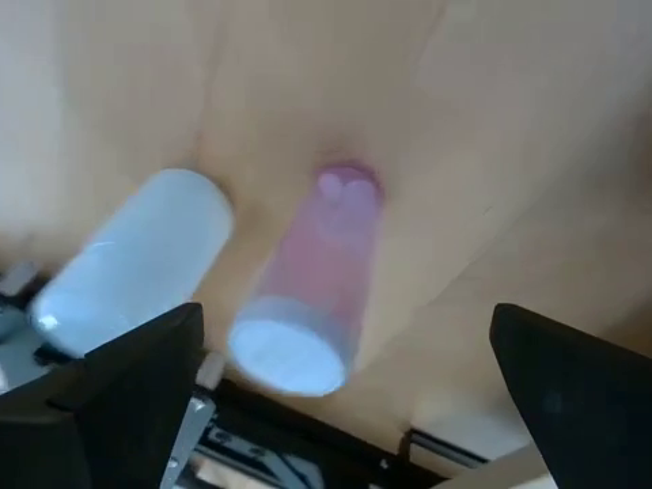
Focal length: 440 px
Q: From the camera's perspective, is 'to the left of the white bottle @ (136, 270)' a wrong description of where the pink bottle @ (296, 328) is?
A: yes
Q: If a vertical crop line were drawn between the pink bottle @ (296, 328) and the white bottle @ (136, 270), which side, right or left, should you keep to retain the pink bottle @ (296, 328)?
A: right
